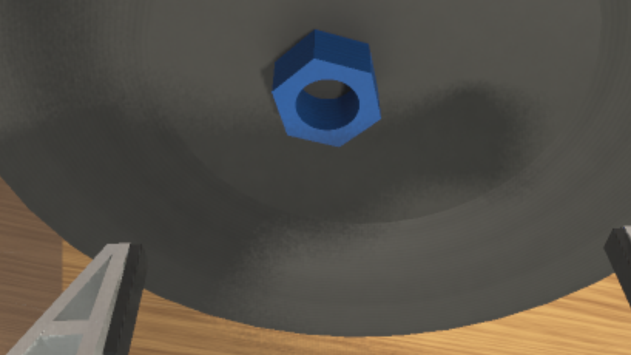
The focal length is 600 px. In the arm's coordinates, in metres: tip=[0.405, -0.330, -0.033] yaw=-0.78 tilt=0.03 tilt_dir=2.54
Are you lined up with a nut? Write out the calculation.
Nut: pixel (326, 113)
Where the gripper would land: (364, 79)
Error right in the picture ≈ -0.010 m
Error up in the picture ≈ -0.016 m
Picture right, in the arm's axes = (cos(yaw), sin(yaw)) = (cos(-0.78), sin(-0.78)) = (0.711, -0.703)
Picture up, in the arm's axes = (-sin(yaw), cos(yaw)) = (0.703, 0.711)
Move = error right × picture right + error up × picture up = -0.010 × (0.711, -0.703) + (-0.016) × (0.703, 0.711) = (-0.018, -0.004) m
New position = tip + move = (0.405, -0.330) + (-0.018, -0.004) = (0.387, -0.334) m
Distance to move = √((-0.018)² + (-0.004)²) = 0.018 m
Lined up (within 0.02 m)? 0.018 < 0.02, so yes
